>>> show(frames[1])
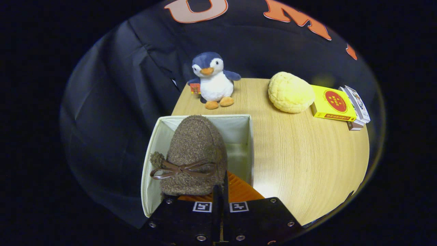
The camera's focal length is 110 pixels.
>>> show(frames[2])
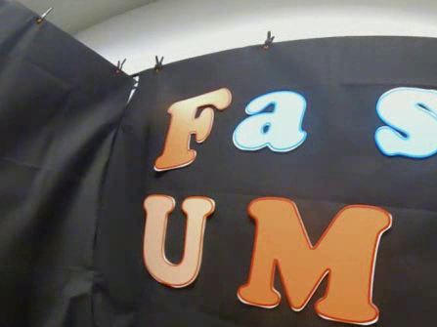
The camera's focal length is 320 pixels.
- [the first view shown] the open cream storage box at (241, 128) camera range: 22 cm
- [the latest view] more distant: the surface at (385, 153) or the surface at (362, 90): the surface at (362, 90)
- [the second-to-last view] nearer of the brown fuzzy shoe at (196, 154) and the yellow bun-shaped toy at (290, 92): the brown fuzzy shoe
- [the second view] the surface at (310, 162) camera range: 80 cm
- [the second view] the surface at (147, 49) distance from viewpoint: 169 cm
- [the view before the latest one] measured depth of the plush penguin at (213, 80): 33 cm
